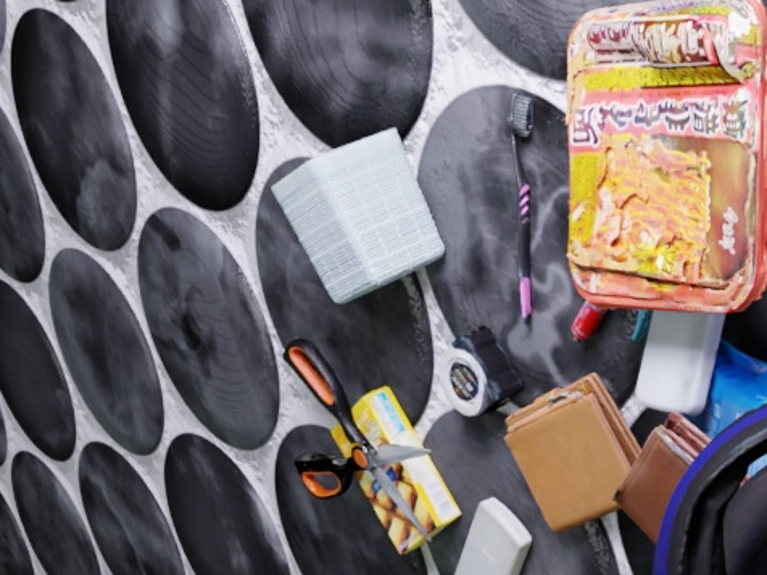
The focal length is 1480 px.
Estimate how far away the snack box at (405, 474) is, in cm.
137.7
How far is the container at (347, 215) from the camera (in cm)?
120.9
